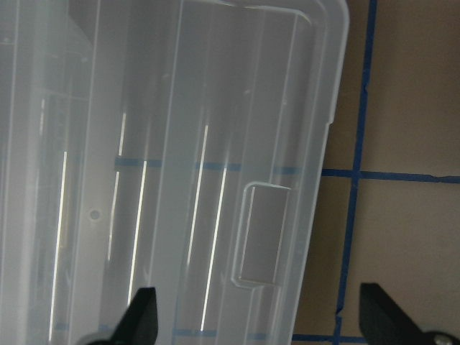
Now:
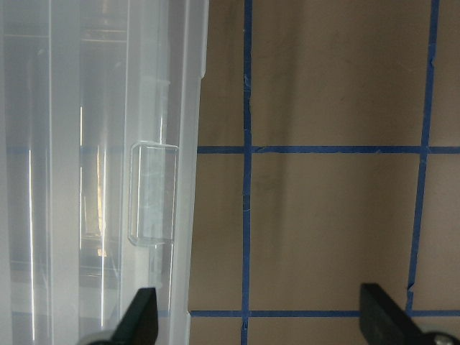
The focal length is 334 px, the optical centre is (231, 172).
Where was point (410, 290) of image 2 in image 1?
[339, 315]
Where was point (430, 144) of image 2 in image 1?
[361, 169]
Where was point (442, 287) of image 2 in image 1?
hidden
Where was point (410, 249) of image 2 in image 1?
[339, 273]
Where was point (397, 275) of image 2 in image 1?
[325, 299]
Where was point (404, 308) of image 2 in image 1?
[332, 333]
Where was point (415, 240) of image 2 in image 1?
[345, 264]
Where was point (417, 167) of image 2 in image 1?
[348, 190]
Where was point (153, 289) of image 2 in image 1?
on the gripper
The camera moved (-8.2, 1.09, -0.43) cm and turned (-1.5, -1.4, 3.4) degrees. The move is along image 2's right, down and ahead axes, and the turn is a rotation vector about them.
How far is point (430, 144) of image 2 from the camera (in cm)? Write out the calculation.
Match in image 1: (361, 169)
Lens distortion: small
Without the rotation = (361, 169) rotated by (1.5, 1.4, -3.4) degrees = (370, 152)
Disparity in x = 370 - 430 = -60 px
Pixels from centre = 370 - 231 = 139 px
Depth = (focal length * move right - pixels from centre * move ahead) / disparity = (334 * (-8.2) - 139 * (-0.43)) / (-60) = (-2738.8 - (-59.77)) / (-60) = -2679.03 / (-60) = 44.7 cm
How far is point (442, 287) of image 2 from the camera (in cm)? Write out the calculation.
Match in image 1: hidden, so can't triangulate
Estimated depth ~ 47.7 cm
